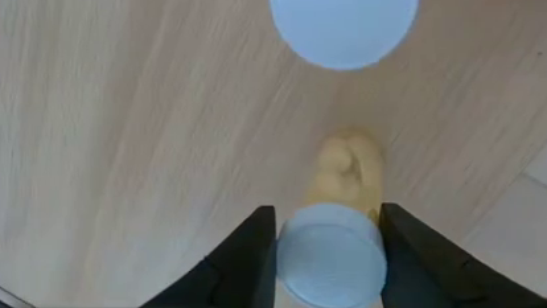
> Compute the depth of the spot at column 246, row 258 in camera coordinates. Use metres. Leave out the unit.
0.077
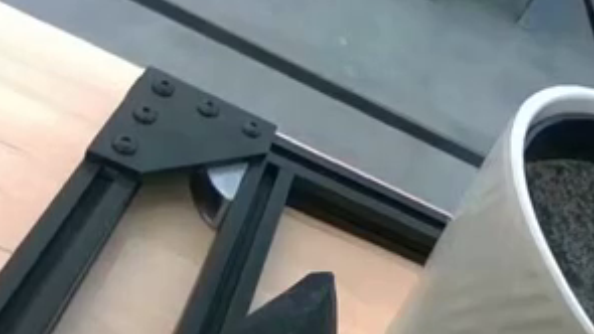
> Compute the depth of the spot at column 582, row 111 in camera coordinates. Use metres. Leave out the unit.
0.180
